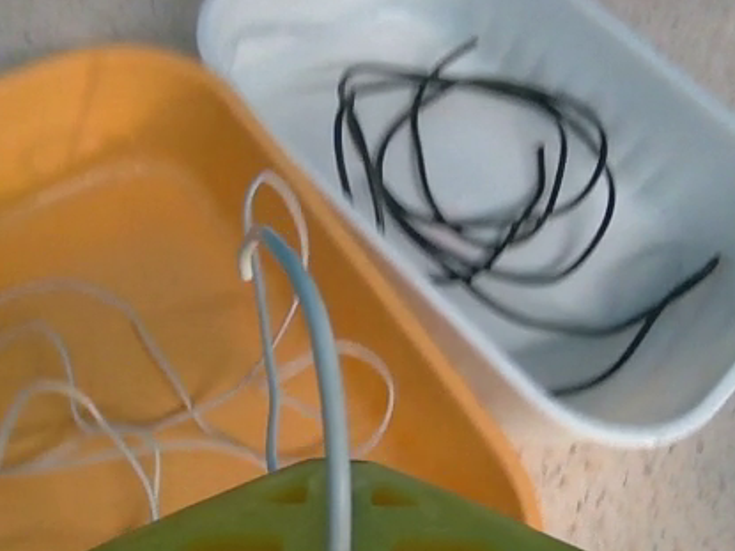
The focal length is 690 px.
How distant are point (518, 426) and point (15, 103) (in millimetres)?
213

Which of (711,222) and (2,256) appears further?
(711,222)

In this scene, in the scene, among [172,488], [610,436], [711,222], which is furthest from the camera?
[711,222]

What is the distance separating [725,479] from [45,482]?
0.266 metres

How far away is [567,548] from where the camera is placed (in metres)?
0.071

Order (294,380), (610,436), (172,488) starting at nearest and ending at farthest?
(610,436), (172,488), (294,380)

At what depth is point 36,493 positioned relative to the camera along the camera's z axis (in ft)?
0.764

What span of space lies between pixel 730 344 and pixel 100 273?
0.239 meters

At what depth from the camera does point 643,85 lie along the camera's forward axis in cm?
30.8

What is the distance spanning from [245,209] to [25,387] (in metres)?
0.104

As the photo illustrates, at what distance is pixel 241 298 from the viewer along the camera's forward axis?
10.93 inches

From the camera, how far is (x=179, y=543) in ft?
0.229

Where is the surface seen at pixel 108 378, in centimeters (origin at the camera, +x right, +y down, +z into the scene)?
(-9.7, 3.8, 25.4)

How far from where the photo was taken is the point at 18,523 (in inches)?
8.96

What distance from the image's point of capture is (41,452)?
23.8 centimetres

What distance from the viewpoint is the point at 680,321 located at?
29.6cm

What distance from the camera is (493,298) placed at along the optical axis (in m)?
0.302

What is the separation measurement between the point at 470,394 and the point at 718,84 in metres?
0.289

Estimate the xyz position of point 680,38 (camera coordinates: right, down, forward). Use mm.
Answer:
(184, -140, 408)

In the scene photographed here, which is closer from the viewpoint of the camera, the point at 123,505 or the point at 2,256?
the point at 123,505

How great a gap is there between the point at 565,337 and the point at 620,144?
3.89 inches

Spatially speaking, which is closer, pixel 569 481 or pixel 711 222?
pixel 569 481

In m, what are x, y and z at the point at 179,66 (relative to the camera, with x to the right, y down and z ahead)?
(-0.068, -0.076, 0.244)
